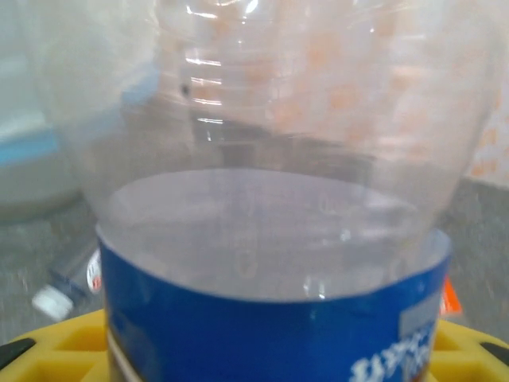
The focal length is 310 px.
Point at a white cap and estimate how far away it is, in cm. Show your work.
Pixel: (50, 300)
Opposite edges: (37, 292), (68, 313)
Apparent span = sqrt((68 - 37)**2 + (313 - 292)**2) = 37 px
Physical span ~ 3.3 cm
Distance = focal length * physical span / apparent span = 310 * 3.3 / 37 = 27.6 cm
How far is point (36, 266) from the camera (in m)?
0.328
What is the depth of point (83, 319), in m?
0.072
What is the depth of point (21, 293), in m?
0.312
